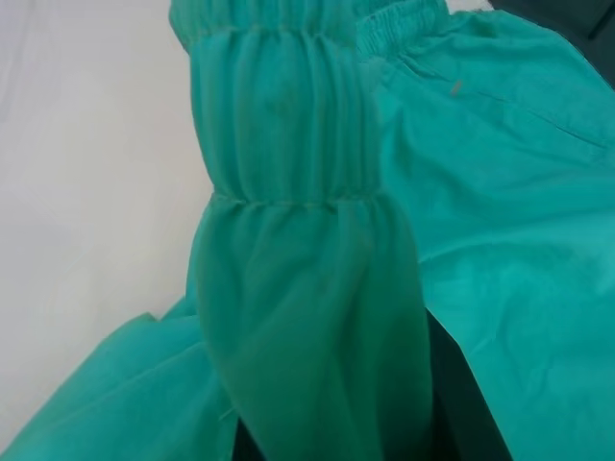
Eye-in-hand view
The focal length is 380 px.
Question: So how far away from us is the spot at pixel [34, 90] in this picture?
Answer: Approximately 298 millimetres.

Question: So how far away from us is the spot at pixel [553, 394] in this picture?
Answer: Approximately 149 millimetres.

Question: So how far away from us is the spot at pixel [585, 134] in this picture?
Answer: Approximately 182 millimetres.

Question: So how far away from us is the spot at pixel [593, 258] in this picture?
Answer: Approximately 159 millimetres.

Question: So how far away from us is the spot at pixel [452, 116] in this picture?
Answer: Approximately 194 millimetres.

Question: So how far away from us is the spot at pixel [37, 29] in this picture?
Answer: Approximately 341 millimetres.

